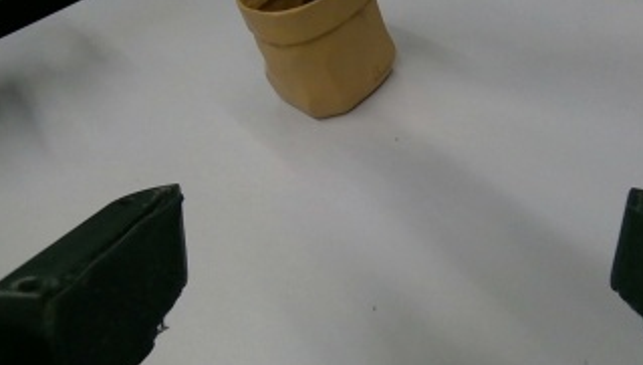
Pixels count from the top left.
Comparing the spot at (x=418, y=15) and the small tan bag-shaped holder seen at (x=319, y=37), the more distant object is the spot at (x=418, y=15).
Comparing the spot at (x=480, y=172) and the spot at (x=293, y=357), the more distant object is the spot at (x=480, y=172).
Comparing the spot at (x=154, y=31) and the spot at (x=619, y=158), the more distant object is the spot at (x=154, y=31).
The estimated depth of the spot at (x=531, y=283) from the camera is 18.1 centimeters.
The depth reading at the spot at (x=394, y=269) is 20.2 centimeters.
